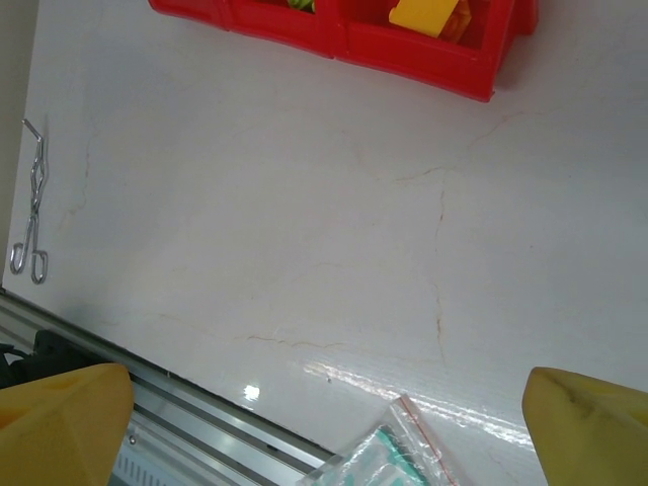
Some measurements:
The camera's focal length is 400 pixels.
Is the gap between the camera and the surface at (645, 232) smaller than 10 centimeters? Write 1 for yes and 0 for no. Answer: 0
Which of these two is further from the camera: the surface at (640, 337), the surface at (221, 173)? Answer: the surface at (221, 173)
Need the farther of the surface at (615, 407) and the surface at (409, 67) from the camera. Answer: the surface at (409, 67)
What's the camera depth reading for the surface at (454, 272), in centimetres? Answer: 27.1 centimeters
